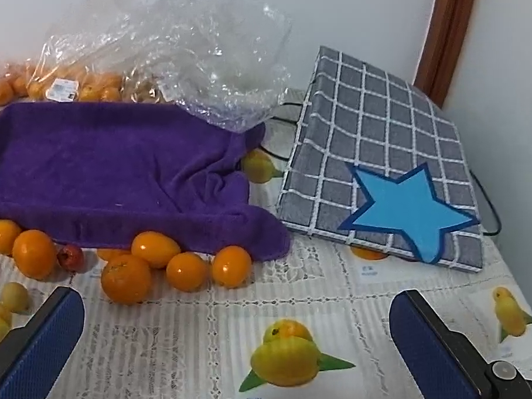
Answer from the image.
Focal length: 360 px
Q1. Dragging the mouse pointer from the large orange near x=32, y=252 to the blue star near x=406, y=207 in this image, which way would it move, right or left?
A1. Right

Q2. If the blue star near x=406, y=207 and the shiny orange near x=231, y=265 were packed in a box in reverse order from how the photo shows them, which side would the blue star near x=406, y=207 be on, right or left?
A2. Left

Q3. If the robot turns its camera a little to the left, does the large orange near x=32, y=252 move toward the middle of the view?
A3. Yes

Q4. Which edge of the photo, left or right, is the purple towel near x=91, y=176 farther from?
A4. Right

